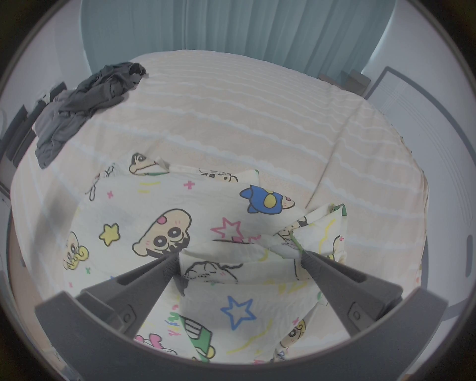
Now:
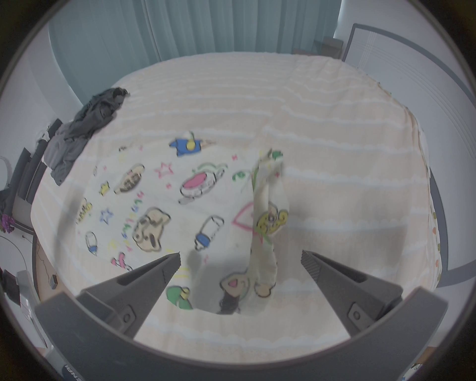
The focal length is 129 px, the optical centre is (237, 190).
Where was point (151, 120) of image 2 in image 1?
[179, 120]
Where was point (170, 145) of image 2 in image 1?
[241, 193]
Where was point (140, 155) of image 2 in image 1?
[184, 195]
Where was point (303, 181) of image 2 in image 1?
[349, 246]
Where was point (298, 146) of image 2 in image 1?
[347, 206]
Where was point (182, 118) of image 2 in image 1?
[225, 132]
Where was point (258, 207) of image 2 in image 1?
hidden
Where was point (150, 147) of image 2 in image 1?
[204, 187]
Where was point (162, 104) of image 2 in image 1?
[194, 101]
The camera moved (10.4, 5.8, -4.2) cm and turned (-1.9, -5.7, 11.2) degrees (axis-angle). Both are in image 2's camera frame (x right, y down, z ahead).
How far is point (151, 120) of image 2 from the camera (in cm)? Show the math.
Same point in image 1: (179, 120)
Lens distortion: too large to triangulate
Estimated depth ≈ 26.1 cm
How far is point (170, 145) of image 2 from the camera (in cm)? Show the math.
Same point in image 1: (241, 193)
Lens distortion: too large to triangulate
Estimated depth ≈ 15.6 cm
